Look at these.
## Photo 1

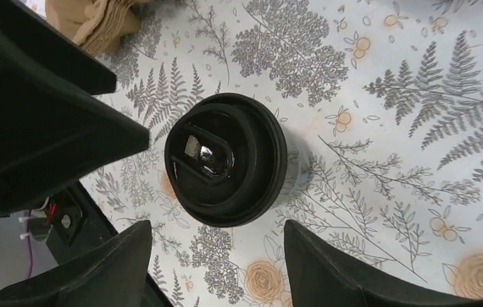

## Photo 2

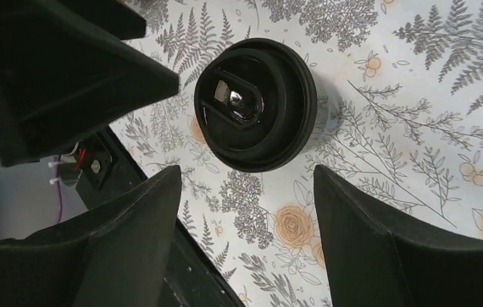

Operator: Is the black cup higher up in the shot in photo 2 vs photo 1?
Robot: yes
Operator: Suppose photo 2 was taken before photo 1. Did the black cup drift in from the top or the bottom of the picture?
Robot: the top
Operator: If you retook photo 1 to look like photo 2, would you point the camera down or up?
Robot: down
